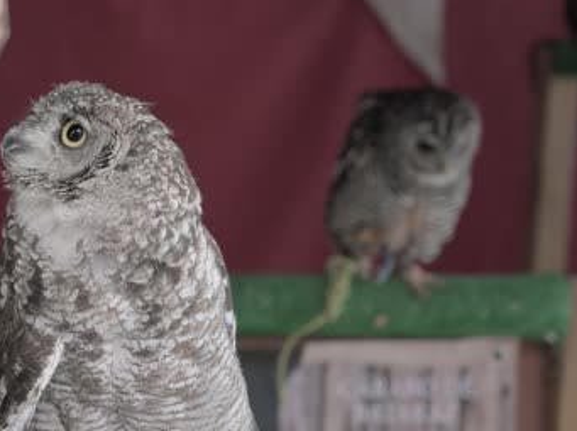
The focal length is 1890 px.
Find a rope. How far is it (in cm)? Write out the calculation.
Location: (322, 320)
Opposite edges: (276, 394), (352, 261)
Apparent size = sqrt((352 - 276)^2 + (394 - 261)^2) = 153 px
True size ≈ 15.0 cm
Depth = focal length * true size / apparent size = 1890 * 15.0 / 153 = 185.3 cm
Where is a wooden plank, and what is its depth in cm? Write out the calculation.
Location: (555, 173)
Opposite edges: (547, 271), (564, 76)
Apparent size = sqrt((564 - 547)^2 + (271 - 76)^2) = 196 px
True size ≈ 22.9 cm
Depth = focal length * true size / apparent size = 1890 * 22.9 / 196 = 220.8 cm
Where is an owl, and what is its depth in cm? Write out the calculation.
Location: (403, 181)
Opposite edges: (371, 278), (434, 88)
Apparent size = sqrt((434 - 371)^2 + (278 - 88)^2) = 200 px
True size ≈ 22.9 cm
Depth = focal length * true size / apparent size = 1890 * 22.9 / 200 = 216.4 cm
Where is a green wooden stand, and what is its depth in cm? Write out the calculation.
Location: (408, 310)
Opposite edges: (236, 306), (567, 310)
Apparent size = sqrt((567 - 236)^2 + (310 - 306)^2) = 331 px
True size ≈ 32.5 cm
Depth = focal length * true size / apparent size = 1890 * 32.5 / 331 = 185.6 cm
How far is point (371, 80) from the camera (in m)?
2.457
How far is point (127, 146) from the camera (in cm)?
128.2
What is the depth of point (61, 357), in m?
1.326
